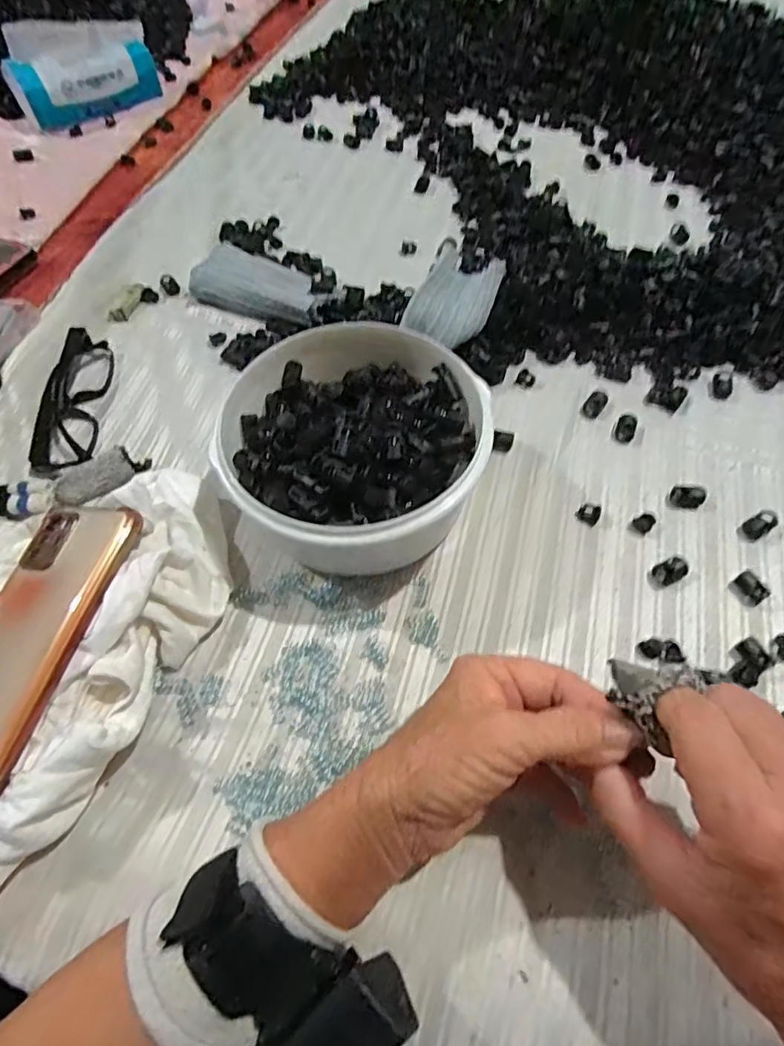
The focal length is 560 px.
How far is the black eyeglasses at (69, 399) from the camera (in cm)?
42.3
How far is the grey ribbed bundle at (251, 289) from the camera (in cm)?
47.8
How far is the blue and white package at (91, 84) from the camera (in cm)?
66.8
